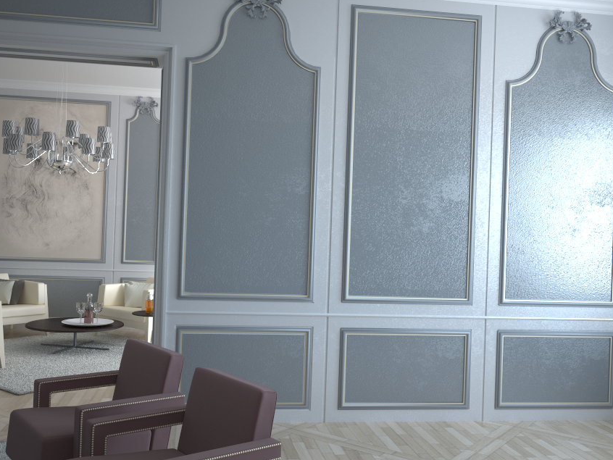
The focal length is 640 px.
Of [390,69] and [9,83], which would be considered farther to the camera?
[9,83]

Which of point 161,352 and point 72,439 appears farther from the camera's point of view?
point 161,352

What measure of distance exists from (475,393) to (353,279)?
108 cm

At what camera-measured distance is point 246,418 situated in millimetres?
2156

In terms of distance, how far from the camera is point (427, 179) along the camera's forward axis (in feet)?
13.4

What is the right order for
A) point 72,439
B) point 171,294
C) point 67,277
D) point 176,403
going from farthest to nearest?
1. point 67,277
2. point 171,294
3. point 176,403
4. point 72,439

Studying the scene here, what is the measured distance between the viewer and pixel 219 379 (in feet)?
7.67

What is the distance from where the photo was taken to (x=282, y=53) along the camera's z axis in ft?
12.8

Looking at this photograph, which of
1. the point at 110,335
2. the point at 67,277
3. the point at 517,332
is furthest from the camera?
the point at 67,277

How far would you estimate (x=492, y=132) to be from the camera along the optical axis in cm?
415

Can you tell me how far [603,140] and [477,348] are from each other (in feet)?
5.26

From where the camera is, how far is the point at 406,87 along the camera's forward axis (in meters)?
4.05

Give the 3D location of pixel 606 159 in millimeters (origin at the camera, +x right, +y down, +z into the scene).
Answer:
(1964, -466, 4282)

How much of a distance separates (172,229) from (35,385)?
1270 millimetres

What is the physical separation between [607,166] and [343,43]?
75.7 inches

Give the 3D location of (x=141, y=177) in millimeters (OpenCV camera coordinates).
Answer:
(-1890, -598, 7306)

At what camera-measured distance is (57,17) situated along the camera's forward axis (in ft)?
12.1

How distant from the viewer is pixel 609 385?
4281 mm

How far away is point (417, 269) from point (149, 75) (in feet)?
12.9

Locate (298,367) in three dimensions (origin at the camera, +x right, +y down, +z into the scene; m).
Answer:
(-0.05, 0.84, 3.93)

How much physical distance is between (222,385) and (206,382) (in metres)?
0.11

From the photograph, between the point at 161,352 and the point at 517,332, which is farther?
the point at 517,332

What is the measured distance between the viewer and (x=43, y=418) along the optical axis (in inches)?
103
